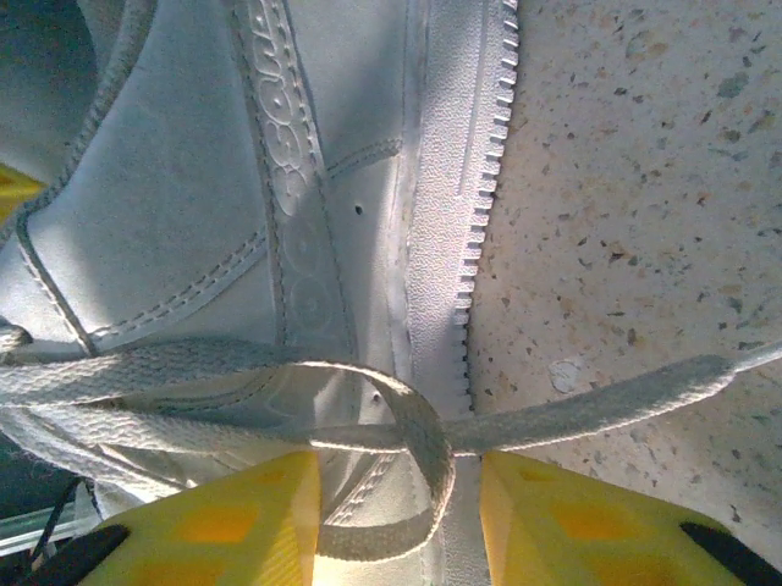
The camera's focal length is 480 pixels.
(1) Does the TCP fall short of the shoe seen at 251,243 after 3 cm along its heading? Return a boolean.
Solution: False
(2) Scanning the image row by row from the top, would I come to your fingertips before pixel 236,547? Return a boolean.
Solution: True
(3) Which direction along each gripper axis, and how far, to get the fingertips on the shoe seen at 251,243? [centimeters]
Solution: Left 2.7 cm, up 4.3 cm and forward 1.3 cm
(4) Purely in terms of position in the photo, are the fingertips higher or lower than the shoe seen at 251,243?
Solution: Lower
